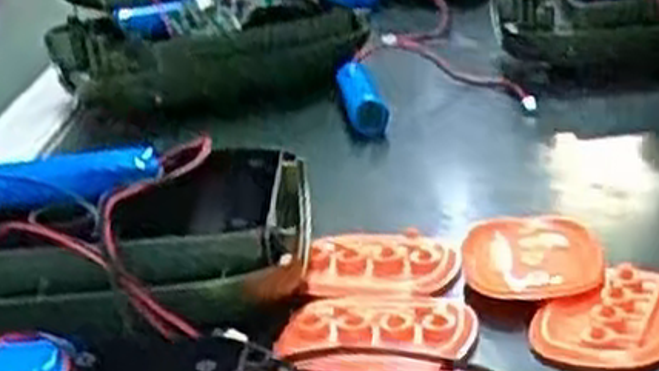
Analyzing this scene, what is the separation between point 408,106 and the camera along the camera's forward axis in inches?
23.00

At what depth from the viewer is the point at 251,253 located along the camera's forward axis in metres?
0.38

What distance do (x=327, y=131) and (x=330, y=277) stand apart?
0.16m

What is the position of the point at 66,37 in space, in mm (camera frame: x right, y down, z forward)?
(-135, -76, 650)

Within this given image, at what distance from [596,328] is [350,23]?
323 millimetres

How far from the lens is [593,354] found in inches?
13.69

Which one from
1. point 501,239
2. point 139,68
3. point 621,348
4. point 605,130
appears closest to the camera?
point 621,348

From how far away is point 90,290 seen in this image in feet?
1.20

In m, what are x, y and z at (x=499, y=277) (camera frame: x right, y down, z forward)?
(0.057, 0.031, 0.391)

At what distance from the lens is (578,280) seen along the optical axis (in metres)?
0.39

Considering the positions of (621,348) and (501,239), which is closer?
(621,348)

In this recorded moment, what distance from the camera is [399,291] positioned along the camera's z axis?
1.307 ft

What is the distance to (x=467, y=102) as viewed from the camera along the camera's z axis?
1.939ft

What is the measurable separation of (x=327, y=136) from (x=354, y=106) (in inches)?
0.77

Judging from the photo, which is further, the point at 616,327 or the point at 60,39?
the point at 60,39

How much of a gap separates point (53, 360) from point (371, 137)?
0.29 meters

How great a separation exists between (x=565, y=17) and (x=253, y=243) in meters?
0.30

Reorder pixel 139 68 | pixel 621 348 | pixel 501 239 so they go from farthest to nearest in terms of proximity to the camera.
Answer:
pixel 139 68 → pixel 501 239 → pixel 621 348

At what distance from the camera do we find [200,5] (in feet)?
2.07

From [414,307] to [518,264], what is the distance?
0.139 ft

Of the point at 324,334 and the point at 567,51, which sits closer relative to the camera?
the point at 324,334

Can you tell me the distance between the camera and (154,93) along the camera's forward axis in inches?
24.29

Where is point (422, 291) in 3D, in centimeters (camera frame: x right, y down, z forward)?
(3.2, 3.6, 40.0)
